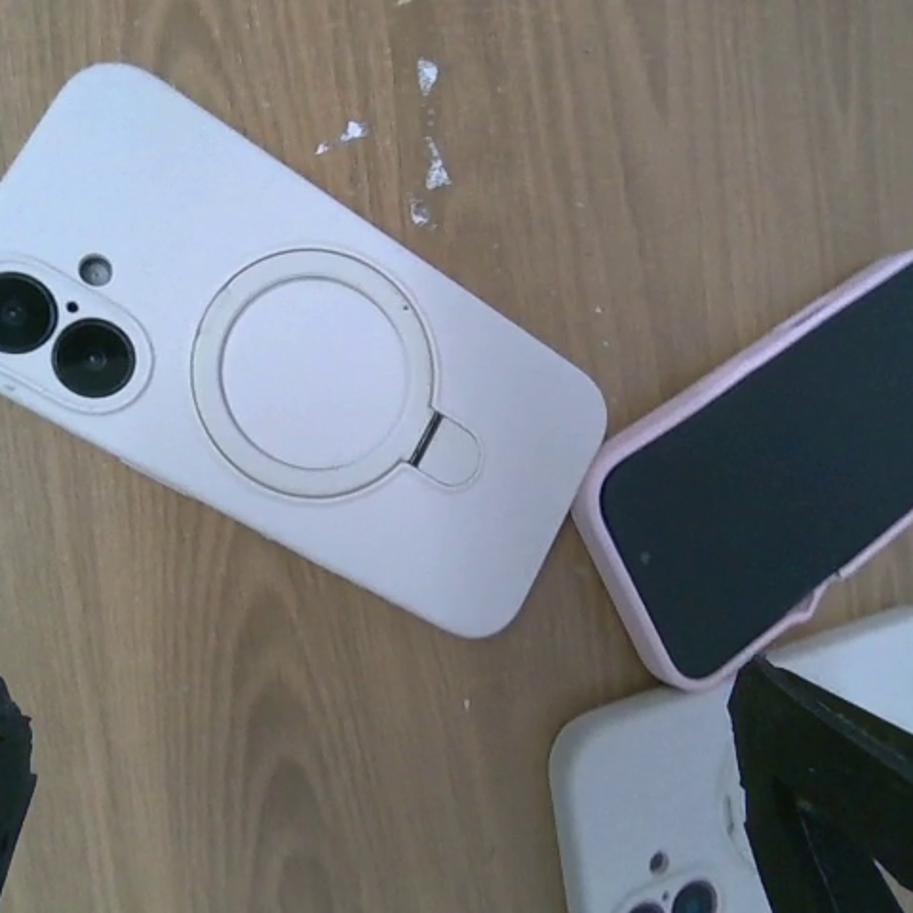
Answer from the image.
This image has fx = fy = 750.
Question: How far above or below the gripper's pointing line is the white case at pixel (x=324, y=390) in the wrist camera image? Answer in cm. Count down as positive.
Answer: -1

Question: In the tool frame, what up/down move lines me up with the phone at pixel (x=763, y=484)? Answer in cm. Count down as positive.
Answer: 3

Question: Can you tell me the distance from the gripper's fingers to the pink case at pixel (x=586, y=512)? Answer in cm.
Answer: 12

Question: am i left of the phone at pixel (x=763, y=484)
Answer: Yes.

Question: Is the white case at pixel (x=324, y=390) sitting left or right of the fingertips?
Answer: left

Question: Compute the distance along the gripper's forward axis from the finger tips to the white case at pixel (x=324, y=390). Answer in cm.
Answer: 9

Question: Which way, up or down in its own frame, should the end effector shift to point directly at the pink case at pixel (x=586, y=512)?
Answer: down

